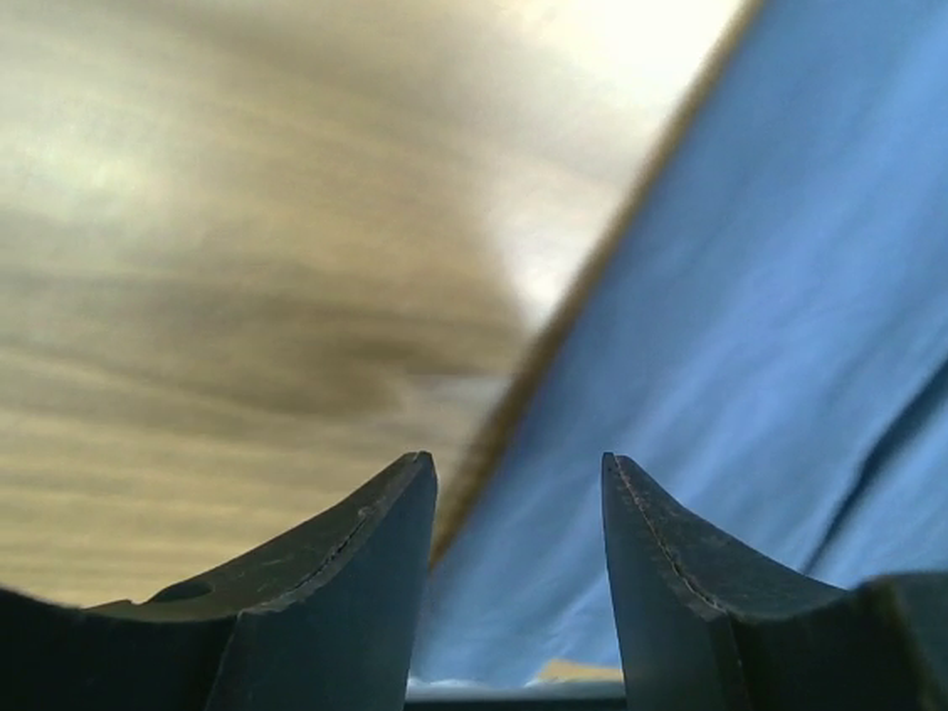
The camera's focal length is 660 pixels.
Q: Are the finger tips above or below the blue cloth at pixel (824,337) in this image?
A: Below.
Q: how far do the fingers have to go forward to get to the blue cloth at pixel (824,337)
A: 5.4cm.
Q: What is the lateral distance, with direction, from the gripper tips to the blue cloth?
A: Right 9.0cm.
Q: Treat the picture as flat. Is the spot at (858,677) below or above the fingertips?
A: Below.
